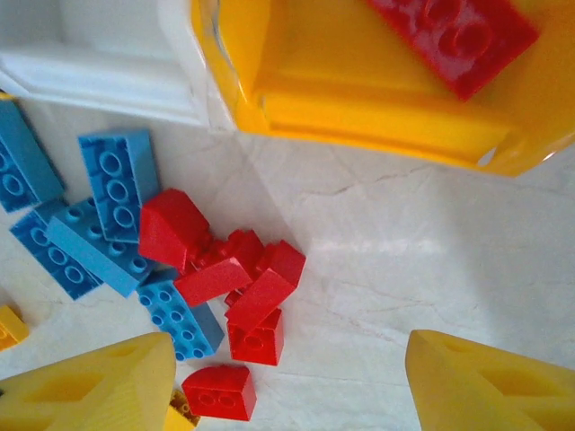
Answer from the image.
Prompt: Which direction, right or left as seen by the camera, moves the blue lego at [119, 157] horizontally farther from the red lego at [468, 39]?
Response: left

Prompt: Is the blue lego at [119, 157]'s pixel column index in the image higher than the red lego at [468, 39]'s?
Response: no

